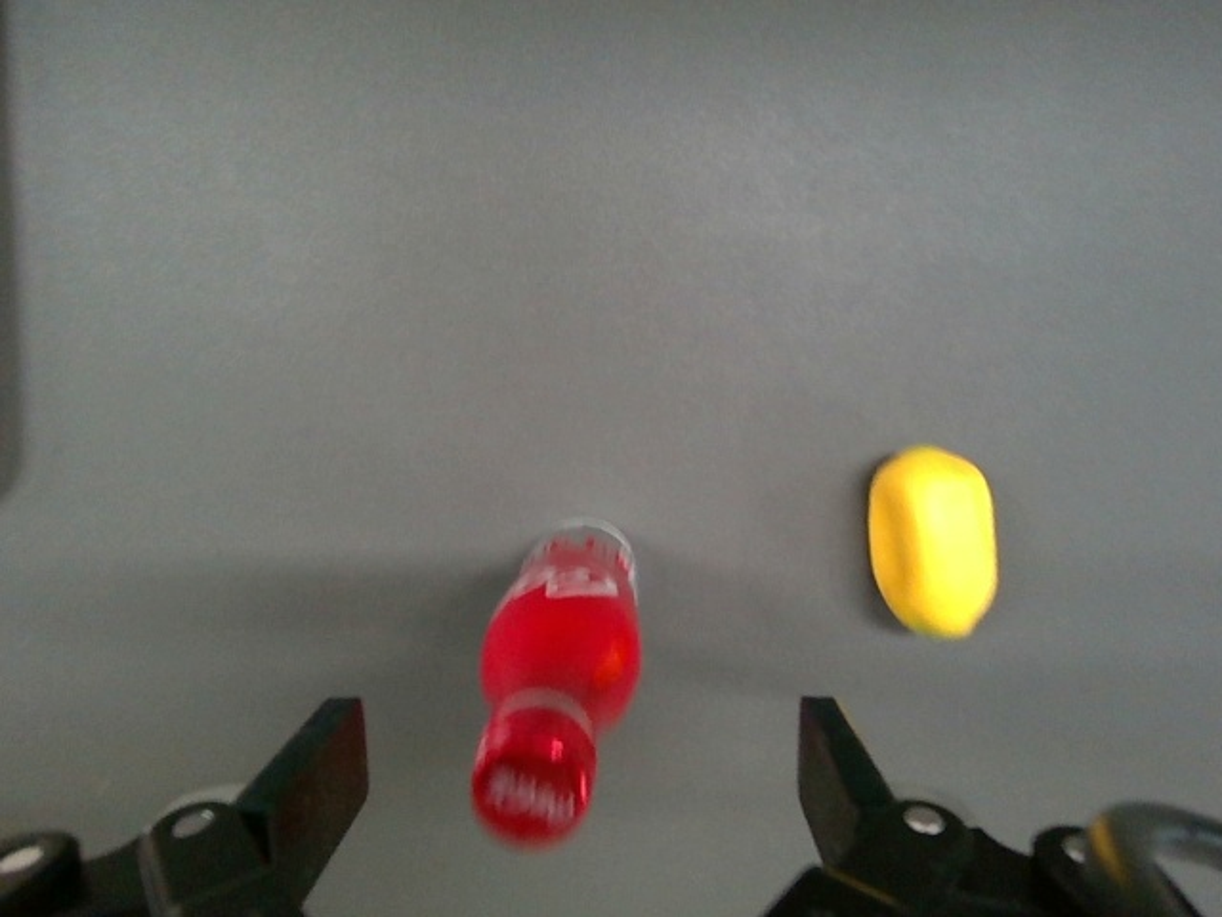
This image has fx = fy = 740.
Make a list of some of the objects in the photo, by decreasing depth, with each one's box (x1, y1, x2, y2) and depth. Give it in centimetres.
1. yellow object: [869, 445, 999, 638], 30.8 cm
2. red bottle: [472, 520, 640, 846], 19.4 cm

